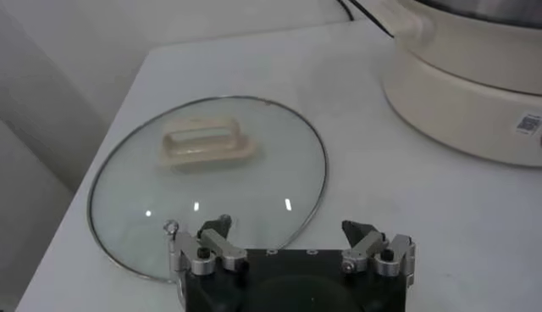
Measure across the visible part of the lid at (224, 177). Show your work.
Real size ≈ 28.3 cm
Opposite edges: (88, 218), (324, 148)
Apparent size = √((324 - 88)² + (218 - 148)²) = 246 px
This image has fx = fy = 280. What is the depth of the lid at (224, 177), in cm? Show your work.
Depth = focal length × real size / apparent size = 280 × 28.3 / 246 = 32.2 cm
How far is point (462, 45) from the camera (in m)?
0.260
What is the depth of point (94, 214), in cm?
30.7
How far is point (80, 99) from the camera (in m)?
0.679
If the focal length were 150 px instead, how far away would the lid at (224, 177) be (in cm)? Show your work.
Depth = focal length × real size / apparent size = 150 × 28.3 / 246 = 17.3 cm
